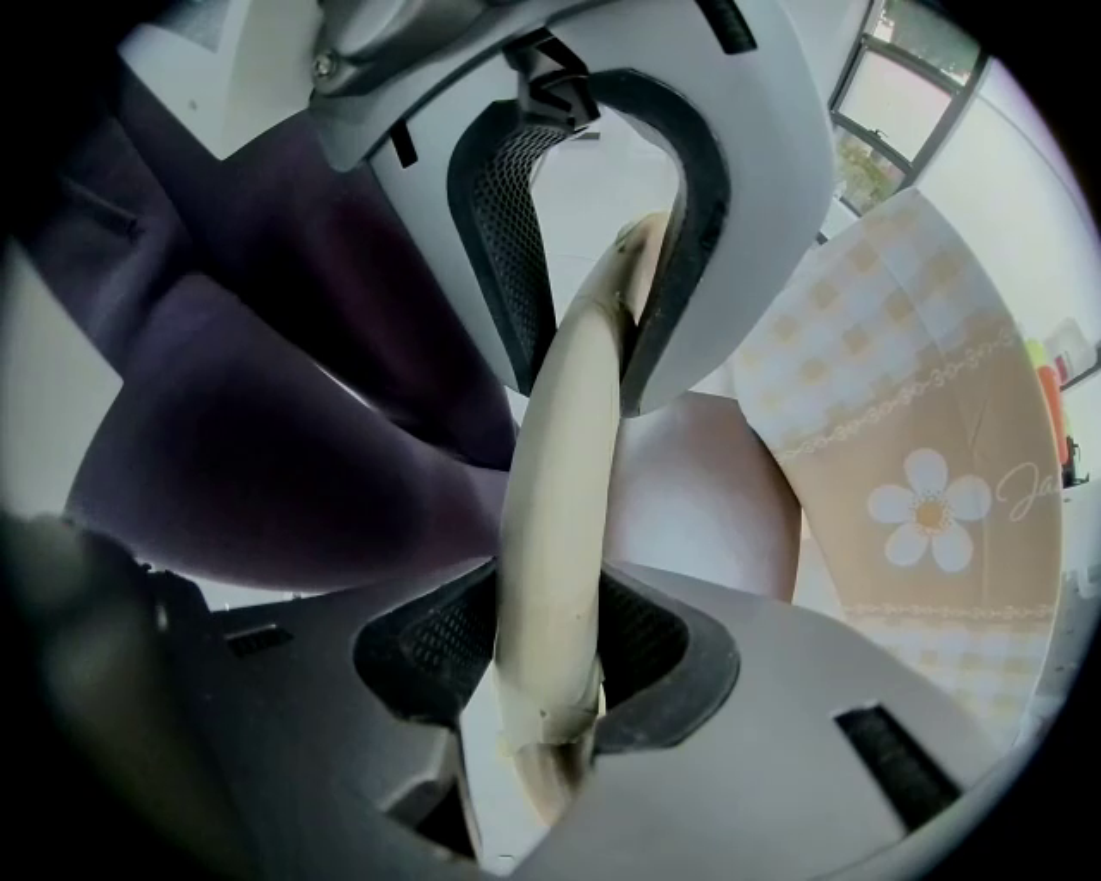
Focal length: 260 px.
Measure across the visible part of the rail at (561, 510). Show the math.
Actual size ≈ 3.2 cm
Endpoints: (505, 503), (605, 517)
Size in pixels = √((605 − 505)² + (517 − 503)²) = 101 px
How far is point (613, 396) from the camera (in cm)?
8.7
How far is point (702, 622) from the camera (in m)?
0.049
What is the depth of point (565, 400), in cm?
8.0
